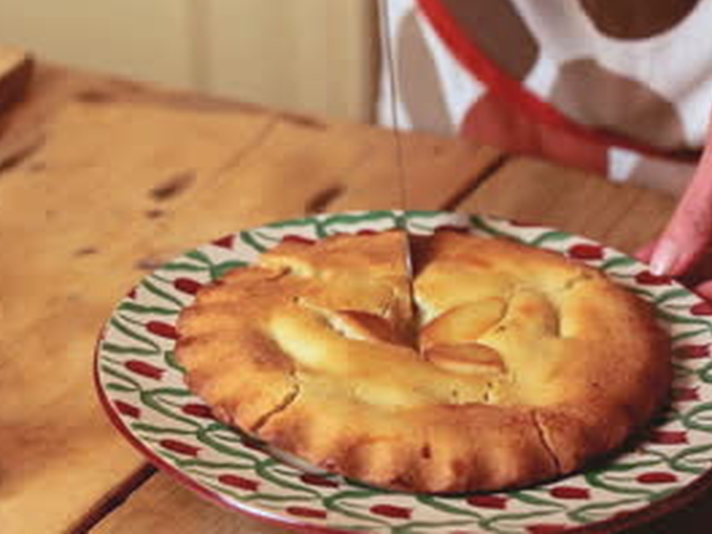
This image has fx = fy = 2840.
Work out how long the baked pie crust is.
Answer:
About 0.7 feet.
